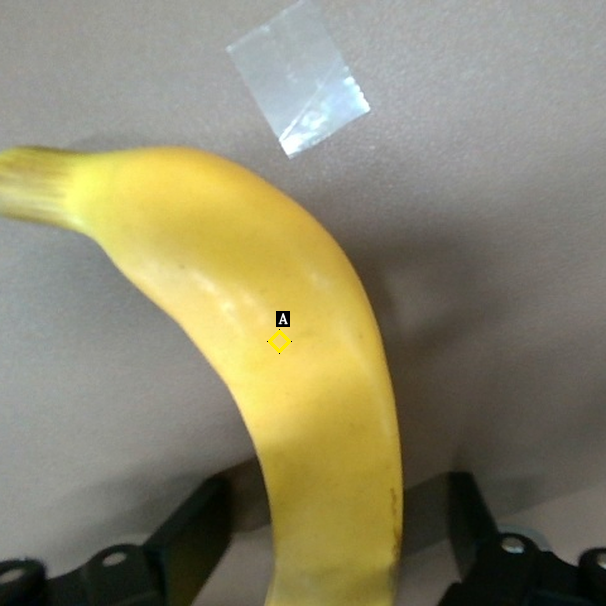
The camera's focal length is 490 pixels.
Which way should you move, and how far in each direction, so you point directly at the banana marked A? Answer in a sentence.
Move 9 mm to the left and 60 mm up to align with the banana marked A.

